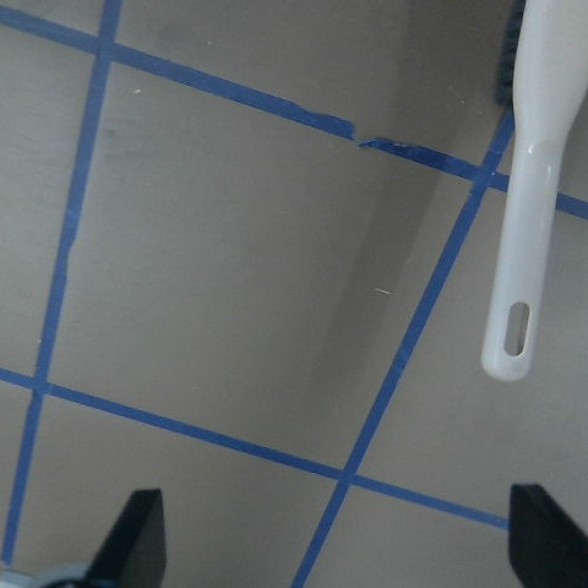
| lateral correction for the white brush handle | right by 11.5 cm |
